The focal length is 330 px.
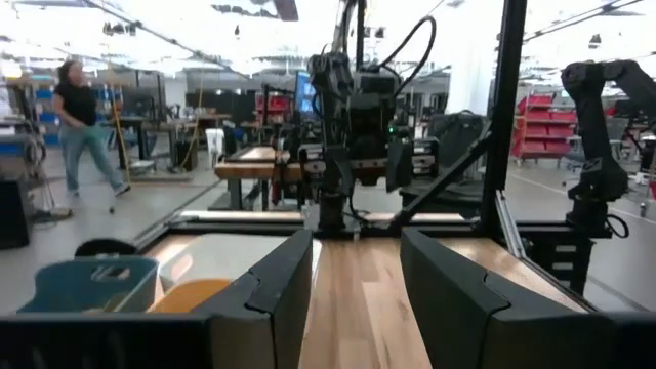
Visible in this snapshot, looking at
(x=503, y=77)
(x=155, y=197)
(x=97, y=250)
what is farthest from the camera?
(x=155, y=197)

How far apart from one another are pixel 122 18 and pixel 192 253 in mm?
5538

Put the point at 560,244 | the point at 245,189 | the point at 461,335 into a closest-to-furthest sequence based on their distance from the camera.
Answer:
the point at 461,335, the point at 560,244, the point at 245,189

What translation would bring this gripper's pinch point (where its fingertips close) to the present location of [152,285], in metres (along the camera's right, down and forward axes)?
(-0.226, 0.100, 0.291)

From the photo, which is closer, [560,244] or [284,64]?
[560,244]

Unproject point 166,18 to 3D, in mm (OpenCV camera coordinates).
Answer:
(-2348, -2414, 4721)

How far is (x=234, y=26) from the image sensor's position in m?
4.87

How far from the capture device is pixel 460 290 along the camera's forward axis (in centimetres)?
6.8

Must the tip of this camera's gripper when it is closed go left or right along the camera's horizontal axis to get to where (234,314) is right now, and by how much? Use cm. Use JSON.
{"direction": "left", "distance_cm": 2.6}

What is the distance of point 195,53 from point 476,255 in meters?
5.33

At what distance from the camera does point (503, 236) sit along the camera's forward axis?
0.74m

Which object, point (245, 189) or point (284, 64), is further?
point (284, 64)

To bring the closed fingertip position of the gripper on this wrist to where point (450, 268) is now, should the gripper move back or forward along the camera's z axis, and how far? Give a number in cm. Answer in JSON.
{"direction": "back", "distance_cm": 3.3}

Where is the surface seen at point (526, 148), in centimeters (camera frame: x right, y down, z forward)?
(334.2, -66.5, 561.7)

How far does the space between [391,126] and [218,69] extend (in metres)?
5.23

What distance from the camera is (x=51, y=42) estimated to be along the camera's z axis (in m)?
4.54

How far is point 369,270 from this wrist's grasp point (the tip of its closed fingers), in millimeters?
511

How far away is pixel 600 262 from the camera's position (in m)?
2.63

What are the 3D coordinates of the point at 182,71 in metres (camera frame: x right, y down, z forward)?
(-2.267, -1.785, 5.085)

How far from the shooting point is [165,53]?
193.54 inches

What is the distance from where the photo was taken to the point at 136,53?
485.7 centimetres

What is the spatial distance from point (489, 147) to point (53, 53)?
5.99 m

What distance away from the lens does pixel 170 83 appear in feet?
16.82

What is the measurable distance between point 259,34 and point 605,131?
5.01 m

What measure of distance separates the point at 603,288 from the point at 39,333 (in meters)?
2.99

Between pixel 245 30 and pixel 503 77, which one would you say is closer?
pixel 503 77

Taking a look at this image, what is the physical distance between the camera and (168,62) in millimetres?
4966
